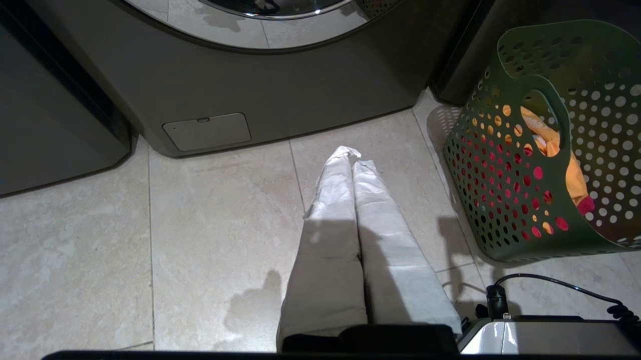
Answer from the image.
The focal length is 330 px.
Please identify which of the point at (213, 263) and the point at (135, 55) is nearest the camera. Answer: point at (135, 55)
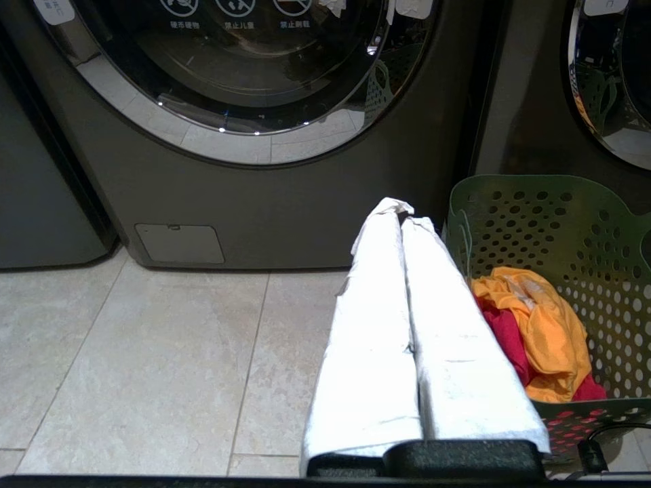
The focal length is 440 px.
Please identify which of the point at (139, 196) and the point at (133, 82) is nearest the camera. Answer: point at (133, 82)
